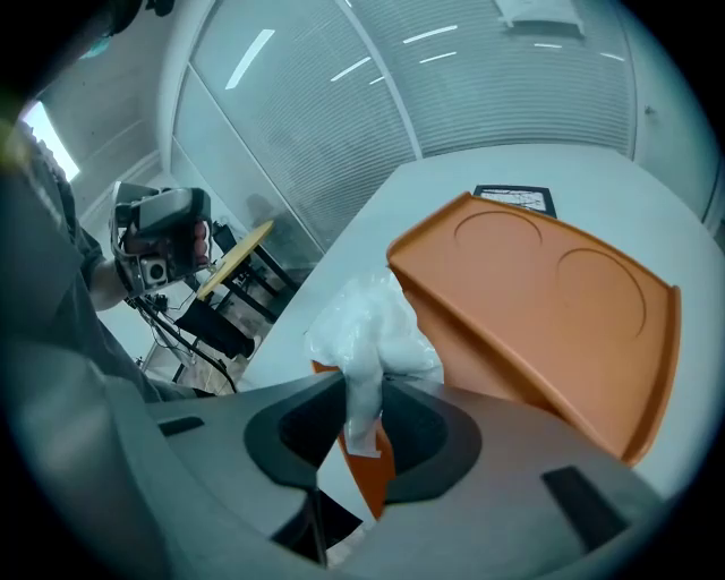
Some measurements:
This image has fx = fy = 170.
How far is the spot at pixel (466, 325) from where the picture was taken? (in inches) -> Around 4.3in
Guess how far the spot at pixel (468, 324) is from the lens. (in inches) -> Around 4.2in
From the camera's point of view, which is nearer: the spot at pixel (265, 175) or the spot at pixel (504, 288)? -> The spot at pixel (504, 288)
